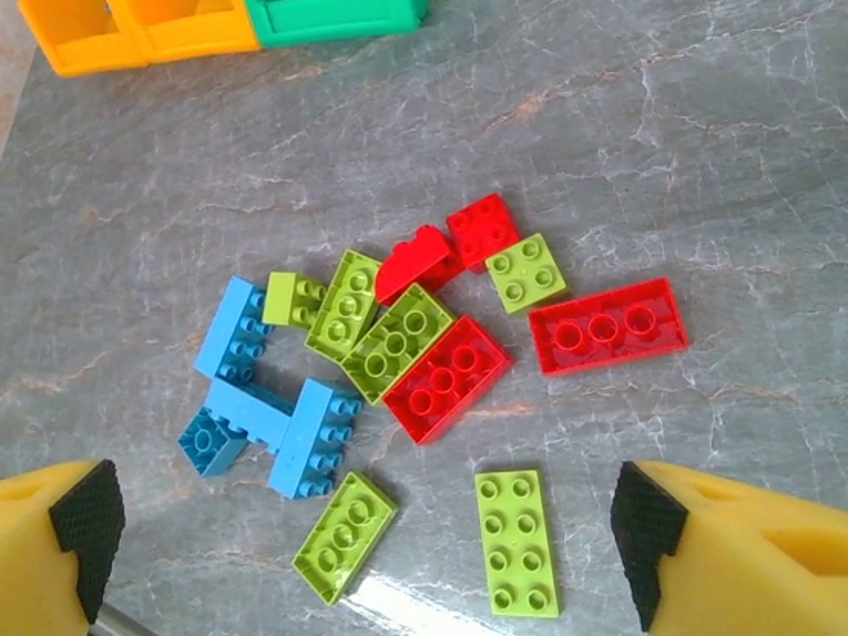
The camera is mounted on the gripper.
(1) Can you confirm whether the red lego at (631, 322) is narrower than 1.6 cm?
Solution: No.
(2) Camera directions only: what left/right, up/down and forward/back move takes the red lego at (631, 322) to the lime green brick at (516, 537)?
Solution: Left 5.0 cm, down 10.3 cm, forward 1.1 cm.
